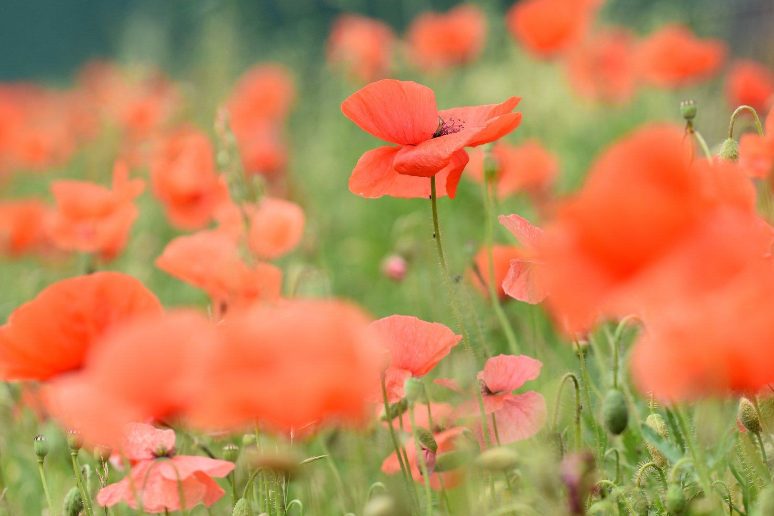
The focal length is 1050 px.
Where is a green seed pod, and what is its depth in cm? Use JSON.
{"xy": [661, 432], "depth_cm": 46.0}
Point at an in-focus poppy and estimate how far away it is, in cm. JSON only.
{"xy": [419, 138], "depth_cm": 46.6}
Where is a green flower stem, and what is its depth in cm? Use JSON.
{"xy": [456, 310], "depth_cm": 44.3}
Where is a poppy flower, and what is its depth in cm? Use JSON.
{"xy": [289, 365], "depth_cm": 32.5}
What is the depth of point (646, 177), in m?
0.328
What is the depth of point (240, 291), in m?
0.585
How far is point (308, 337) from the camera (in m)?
0.325
